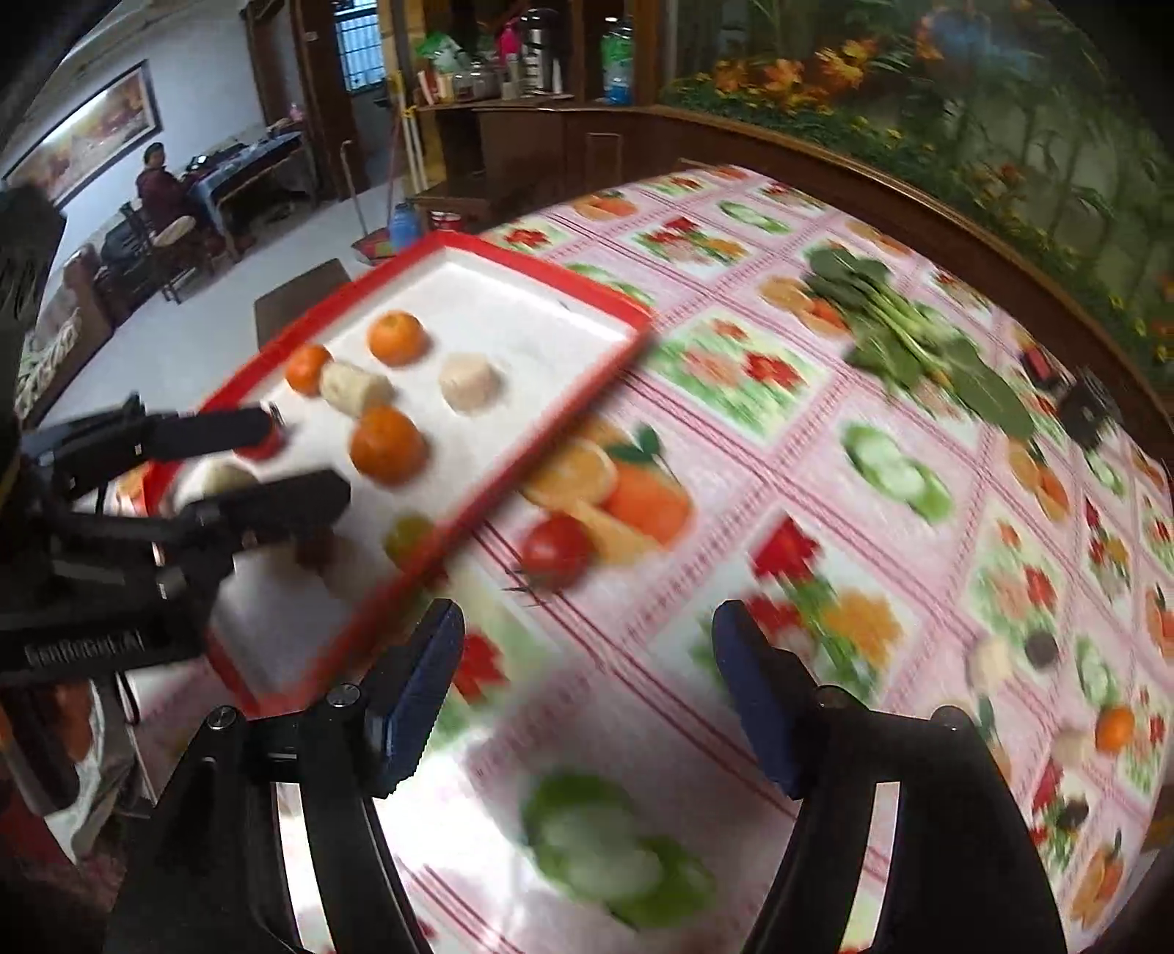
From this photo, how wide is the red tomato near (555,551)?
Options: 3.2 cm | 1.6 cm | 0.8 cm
3.2 cm
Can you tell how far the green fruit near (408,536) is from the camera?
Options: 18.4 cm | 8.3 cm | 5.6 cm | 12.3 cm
18.4 cm
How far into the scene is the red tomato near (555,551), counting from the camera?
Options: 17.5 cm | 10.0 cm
17.5 cm
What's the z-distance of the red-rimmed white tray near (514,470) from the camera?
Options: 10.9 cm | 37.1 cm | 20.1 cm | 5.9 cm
20.1 cm
